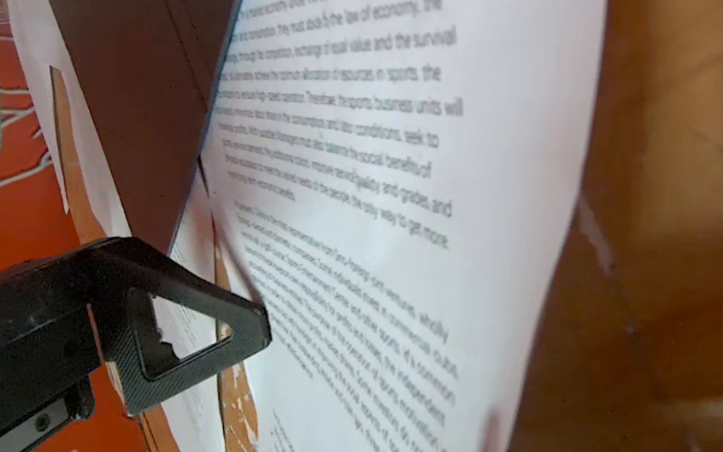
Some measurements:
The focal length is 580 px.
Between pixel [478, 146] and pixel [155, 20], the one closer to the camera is pixel [478, 146].
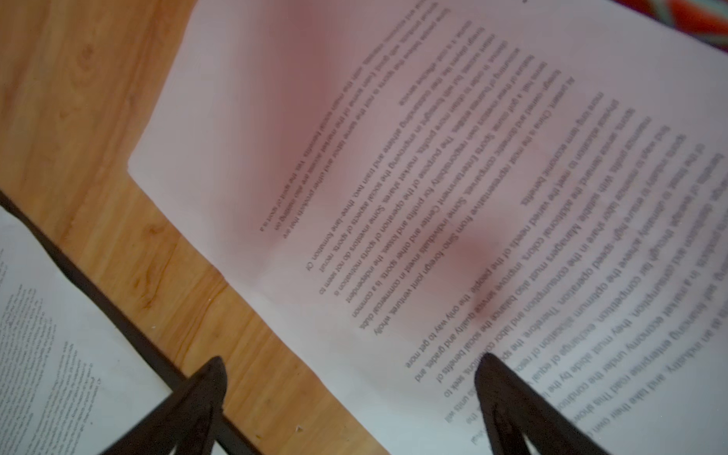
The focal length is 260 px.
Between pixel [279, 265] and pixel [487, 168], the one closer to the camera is pixel [487, 168].
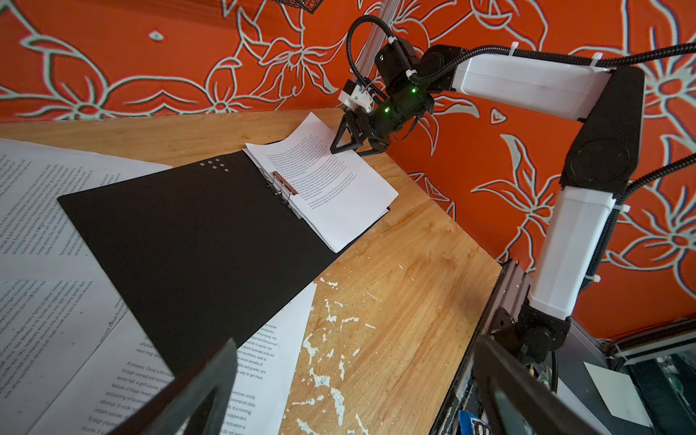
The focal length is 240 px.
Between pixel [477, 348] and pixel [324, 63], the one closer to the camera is pixel [477, 348].
